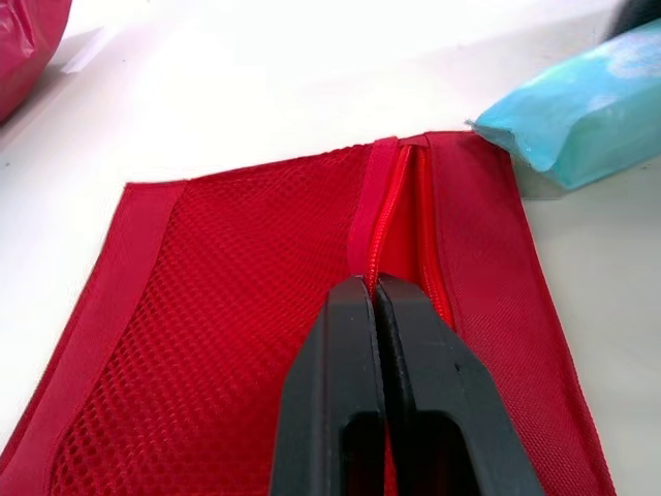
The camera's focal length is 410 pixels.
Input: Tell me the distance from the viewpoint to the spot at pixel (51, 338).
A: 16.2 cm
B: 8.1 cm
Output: A
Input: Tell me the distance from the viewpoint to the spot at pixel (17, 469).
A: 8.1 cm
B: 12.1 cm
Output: B
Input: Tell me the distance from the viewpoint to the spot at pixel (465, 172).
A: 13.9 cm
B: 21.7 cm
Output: A
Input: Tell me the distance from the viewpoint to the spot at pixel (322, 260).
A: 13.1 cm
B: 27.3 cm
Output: A
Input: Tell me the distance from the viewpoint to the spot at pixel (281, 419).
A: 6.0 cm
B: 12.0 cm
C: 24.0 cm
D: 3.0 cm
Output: A
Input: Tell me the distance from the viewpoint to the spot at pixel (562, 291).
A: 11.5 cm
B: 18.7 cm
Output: A
